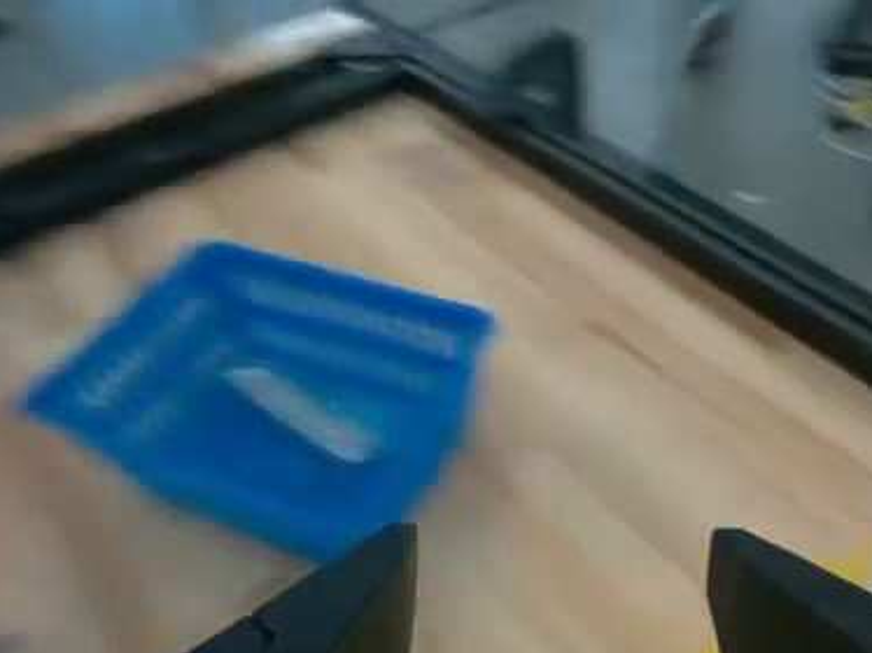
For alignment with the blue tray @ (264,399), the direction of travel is left.
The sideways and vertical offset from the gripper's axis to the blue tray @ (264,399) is 12.1 cm left and 5.5 cm down.
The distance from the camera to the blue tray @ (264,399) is 34.0 cm.
